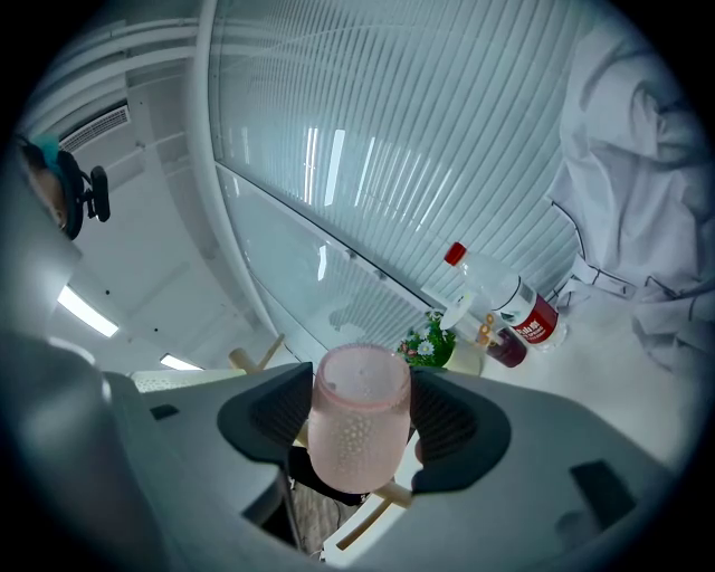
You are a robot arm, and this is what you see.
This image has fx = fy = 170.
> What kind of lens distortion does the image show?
Fisheye, with dark rounded corners
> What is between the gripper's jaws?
A pink cup
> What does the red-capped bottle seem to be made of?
It seems to be made of clear plastic.
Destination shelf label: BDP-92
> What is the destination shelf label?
The destination shelf label is BDP-92.
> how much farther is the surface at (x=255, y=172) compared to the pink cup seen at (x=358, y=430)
Approx. 52.4 cm.
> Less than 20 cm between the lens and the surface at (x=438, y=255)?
No.
